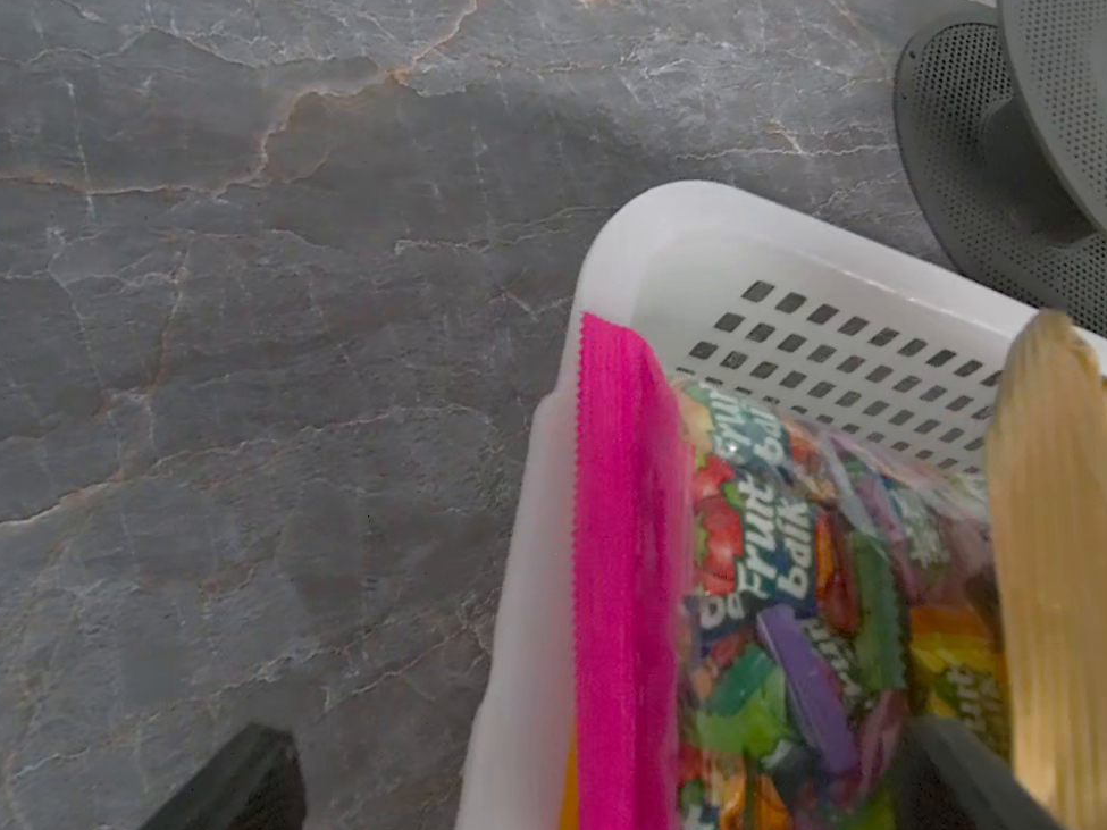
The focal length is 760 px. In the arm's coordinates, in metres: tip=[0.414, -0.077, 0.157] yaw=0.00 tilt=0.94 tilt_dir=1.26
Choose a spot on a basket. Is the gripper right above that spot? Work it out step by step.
Basket: pixel (776, 307)
Where the gripper would land: (501, 751)
Error right in the picture ≈ 0.078 m
Error up in the picture ≈ 0.099 m
Picture right, in the arm's axes = (cos(yaw), sin(yaw)) = (cos(0.00), sin(0.00)) = (1.000, 0.000)
Picture up, in the arm's axes = (-sin(yaw), cos(yaw)) = (0.000, 1.000)
Move = error right × picture right + error up × picture up = 0.078 × (1.000, 0.000) + 0.099 × (0.000, 1.000) = (0.078, 0.099) m
Goal = tip + move = (0.414, -0.077) + (0.078, 0.099) = (0.492, 0.022) m
Length of the move = √(0.078² + 0.099²) = 0.126 m
Lined up (within 0.02 m)? 0.126 ≥ 0.02, so no
